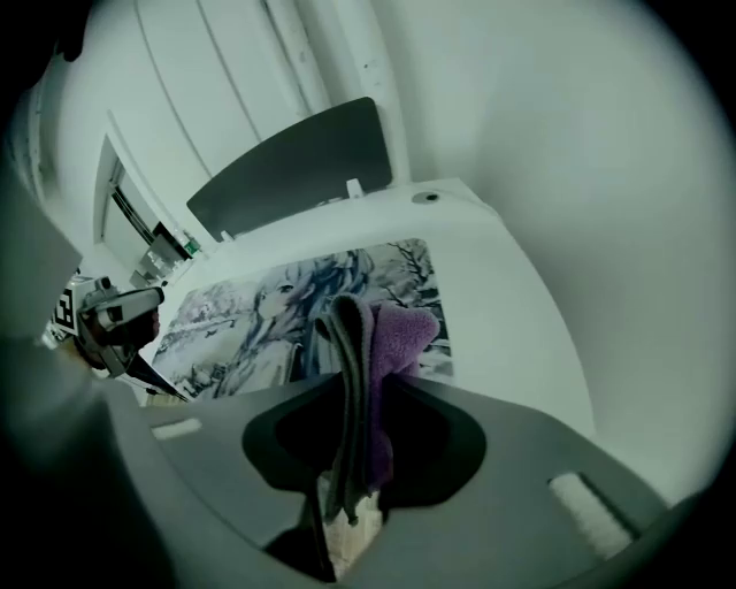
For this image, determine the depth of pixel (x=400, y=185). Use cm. 46.9
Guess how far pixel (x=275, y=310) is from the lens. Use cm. 27.7
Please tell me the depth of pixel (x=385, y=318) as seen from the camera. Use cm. 10.0
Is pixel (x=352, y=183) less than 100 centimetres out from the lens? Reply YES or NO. YES
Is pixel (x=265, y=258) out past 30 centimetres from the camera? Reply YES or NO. YES
